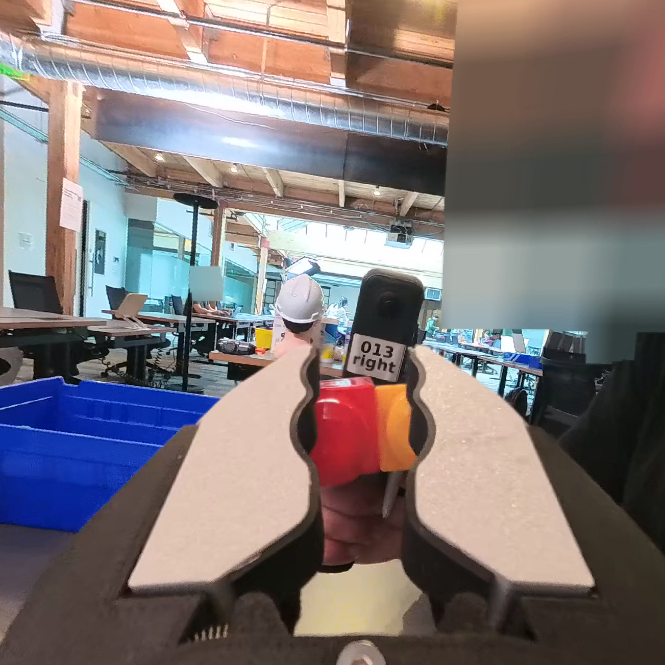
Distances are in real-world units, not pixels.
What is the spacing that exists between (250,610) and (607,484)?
408 mm

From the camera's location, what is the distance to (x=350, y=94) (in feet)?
12.634

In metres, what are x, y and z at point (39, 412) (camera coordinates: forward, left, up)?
(0.556, 0.372, -0.112)

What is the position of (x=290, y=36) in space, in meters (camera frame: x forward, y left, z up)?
(3.388, 0.263, 2.119)

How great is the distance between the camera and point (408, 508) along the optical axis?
0.069 m

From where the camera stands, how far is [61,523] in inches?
15.30

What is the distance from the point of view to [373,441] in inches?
5.35

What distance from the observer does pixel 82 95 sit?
15.076 ft

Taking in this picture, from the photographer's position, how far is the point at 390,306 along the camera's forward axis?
0.953 feet

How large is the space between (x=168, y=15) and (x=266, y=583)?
420.2 centimetres

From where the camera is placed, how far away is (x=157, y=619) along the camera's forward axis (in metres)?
0.055

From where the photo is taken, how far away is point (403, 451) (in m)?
0.135

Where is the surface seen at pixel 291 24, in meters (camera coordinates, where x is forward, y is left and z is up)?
(3.974, 0.303, 2.578)

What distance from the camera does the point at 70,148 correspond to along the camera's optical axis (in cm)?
426.0
